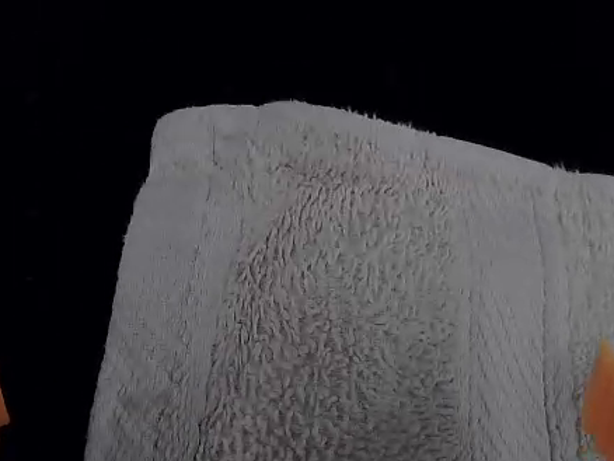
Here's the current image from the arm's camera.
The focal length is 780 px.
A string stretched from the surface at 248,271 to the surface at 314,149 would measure 1.1 in.
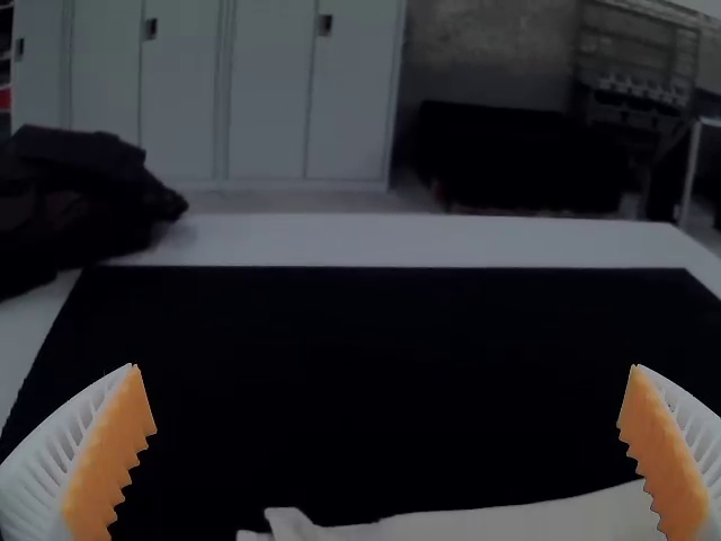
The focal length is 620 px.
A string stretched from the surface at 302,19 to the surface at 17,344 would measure 113.7 in.
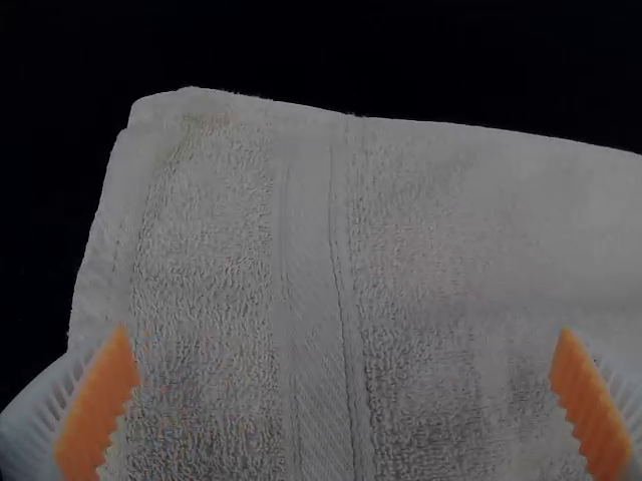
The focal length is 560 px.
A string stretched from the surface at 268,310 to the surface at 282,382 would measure 0.9 in.
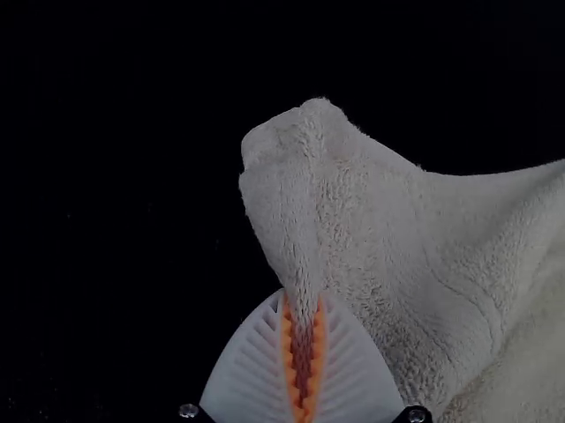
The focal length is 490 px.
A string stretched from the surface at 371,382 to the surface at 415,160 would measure 4.6 in.
